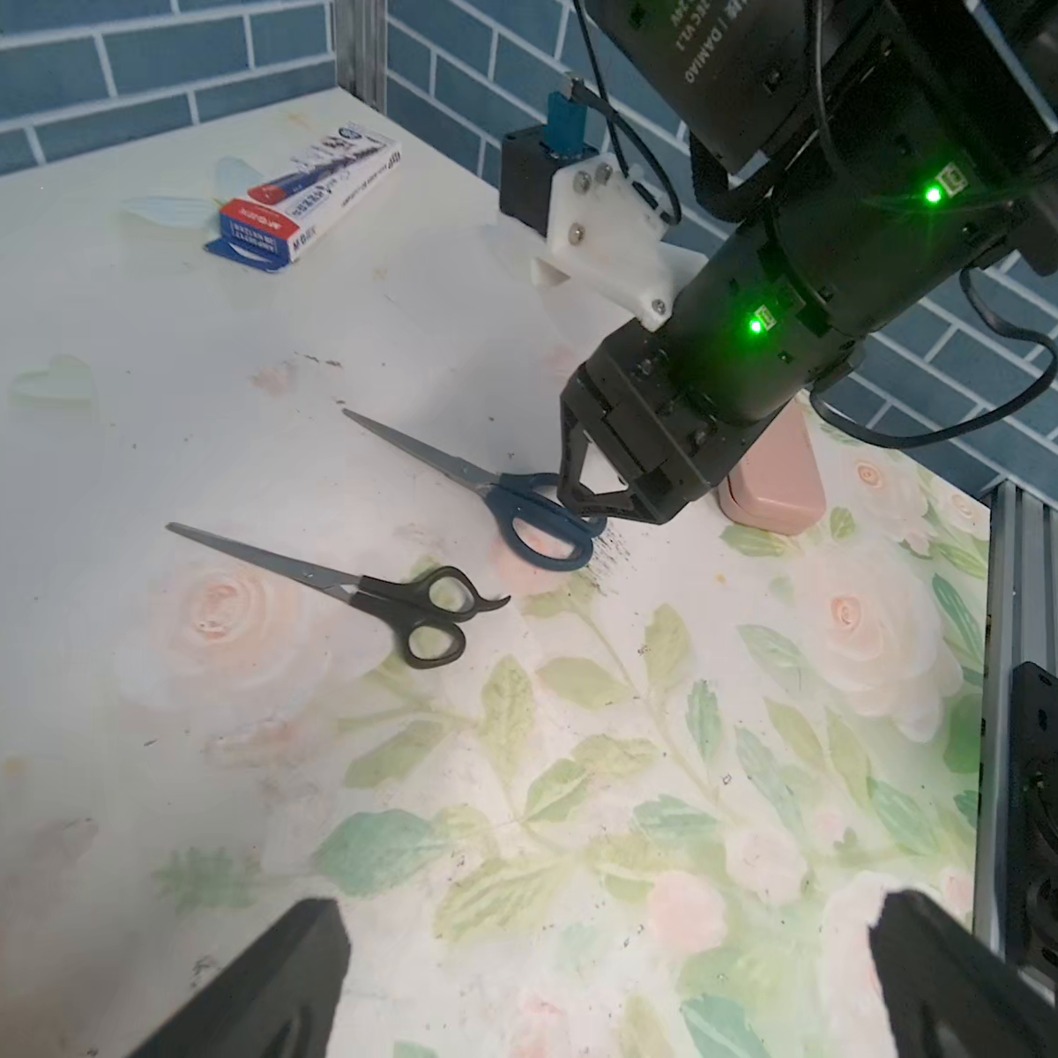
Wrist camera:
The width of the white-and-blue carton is 4.8 centimeters.
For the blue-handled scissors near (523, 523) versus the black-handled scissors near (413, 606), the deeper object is the blue-handled scissors.
